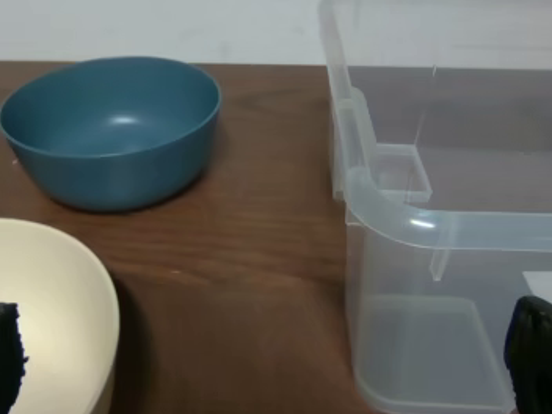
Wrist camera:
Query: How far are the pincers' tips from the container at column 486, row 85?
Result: Around 37.4 cm.
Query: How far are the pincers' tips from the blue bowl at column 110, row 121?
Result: Around 40.0 cm.
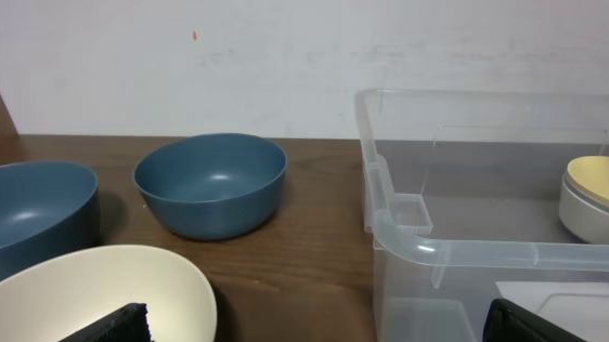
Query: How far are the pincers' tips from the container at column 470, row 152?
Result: Around 37.4 cm.
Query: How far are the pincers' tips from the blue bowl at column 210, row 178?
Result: Around 40.0 cm.
